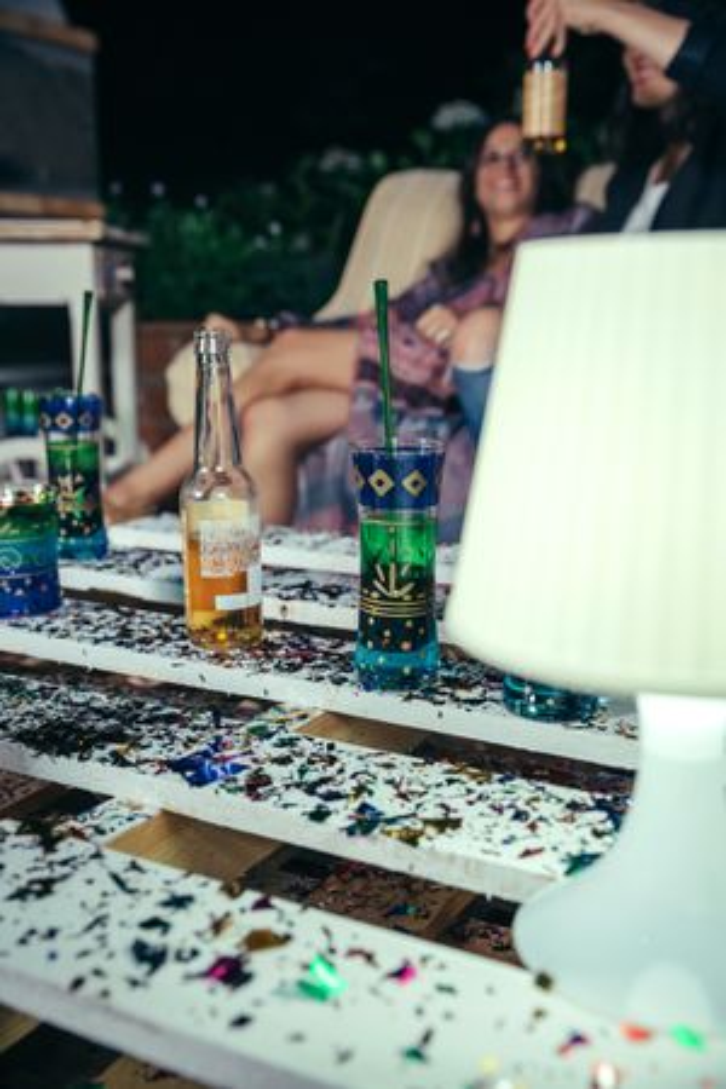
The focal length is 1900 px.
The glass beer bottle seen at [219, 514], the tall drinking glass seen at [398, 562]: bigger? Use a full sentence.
Going by longest dimension, the larger of the glass beer bottle seen at [219, 514] and the tall drinking glass seen at [398, 562] is the glass beer bottle.
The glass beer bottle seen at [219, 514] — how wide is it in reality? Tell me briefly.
The glass beer bottle seen at [219, 514] measures 0.05 m across.
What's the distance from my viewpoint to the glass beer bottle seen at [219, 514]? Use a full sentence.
Seen from the camera, the glass beer bottle seen at [219, 514] lies at a depth of 1.39 m.
